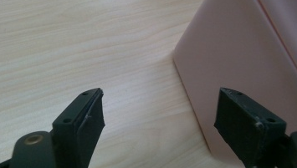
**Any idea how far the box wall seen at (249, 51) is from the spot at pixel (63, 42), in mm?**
185mm

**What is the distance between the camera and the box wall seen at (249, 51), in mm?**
131mm

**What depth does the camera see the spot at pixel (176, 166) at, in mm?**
188mm

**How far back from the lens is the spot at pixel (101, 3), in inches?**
9.1in

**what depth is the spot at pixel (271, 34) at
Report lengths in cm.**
11.5cm

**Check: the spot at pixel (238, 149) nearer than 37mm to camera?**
nope

